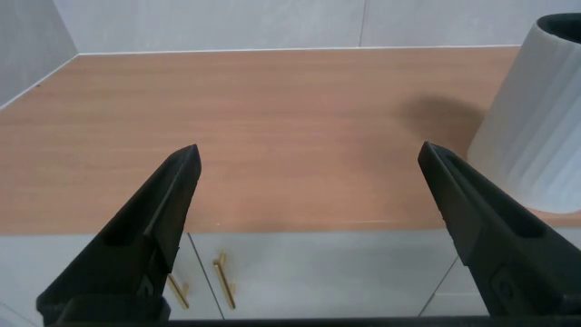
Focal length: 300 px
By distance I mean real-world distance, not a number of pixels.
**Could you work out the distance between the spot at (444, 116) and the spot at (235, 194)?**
About 40.5 centimeters.

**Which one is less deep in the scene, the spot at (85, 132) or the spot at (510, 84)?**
The spot at (510, 84).

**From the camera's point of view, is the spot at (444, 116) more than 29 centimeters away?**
Yep.

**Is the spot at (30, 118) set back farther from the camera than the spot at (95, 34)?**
Nope.

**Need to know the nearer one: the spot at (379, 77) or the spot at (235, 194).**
The spot at (235, 194).

